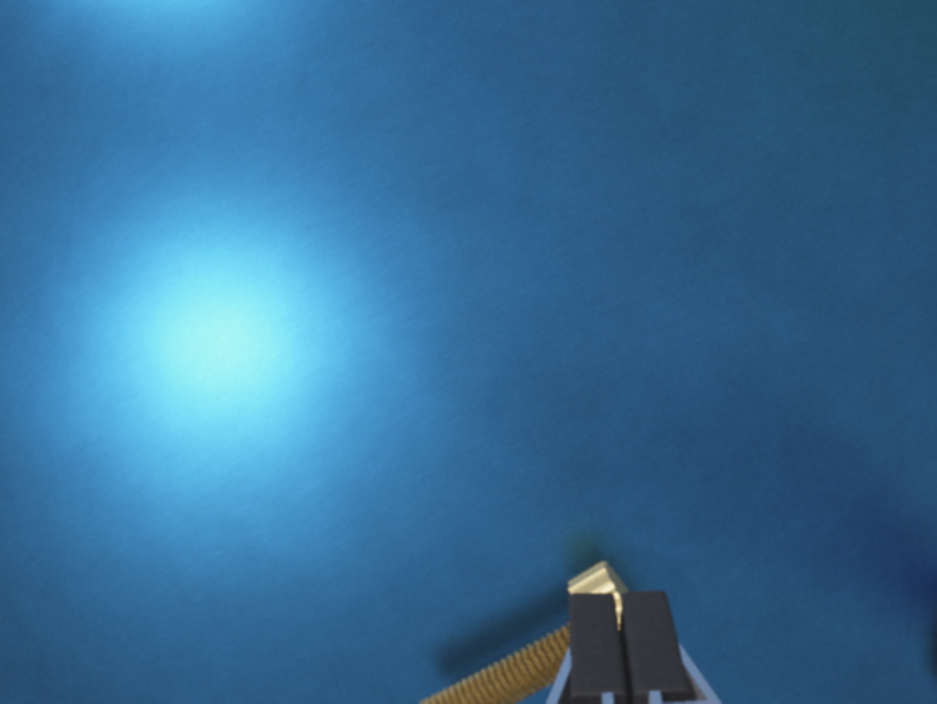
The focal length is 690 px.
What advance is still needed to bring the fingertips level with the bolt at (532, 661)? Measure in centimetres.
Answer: 10.0
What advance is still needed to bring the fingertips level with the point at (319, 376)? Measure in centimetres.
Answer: 14.2
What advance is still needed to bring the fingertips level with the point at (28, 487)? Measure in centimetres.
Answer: 12.2
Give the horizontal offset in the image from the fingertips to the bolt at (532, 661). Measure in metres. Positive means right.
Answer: -0.023
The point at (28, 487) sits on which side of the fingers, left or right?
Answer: left
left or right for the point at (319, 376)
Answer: left
